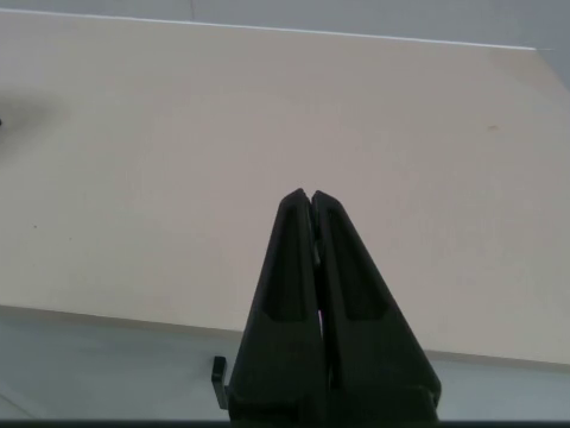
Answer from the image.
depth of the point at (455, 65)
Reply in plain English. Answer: The estimated depth of the point at (455, 65) from the camera is 58.4 centimetres.
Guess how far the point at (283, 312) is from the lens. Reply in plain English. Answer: Relative to the camera, the point at (283, 312) sits at a depth of 7.5 centimetres.
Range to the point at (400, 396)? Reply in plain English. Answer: Measured from the camera, the point at (400, 396) is 6.0 centimetres away.
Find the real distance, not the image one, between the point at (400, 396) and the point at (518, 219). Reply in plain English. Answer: The distance of the point at (400, 396) from the point at (518, 219) is about 39.7 centimetres.
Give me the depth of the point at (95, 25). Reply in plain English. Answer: The distance between the lens and the point at (95, 25) is 61.8 centimetres.
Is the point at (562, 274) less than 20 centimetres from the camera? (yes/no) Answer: No.
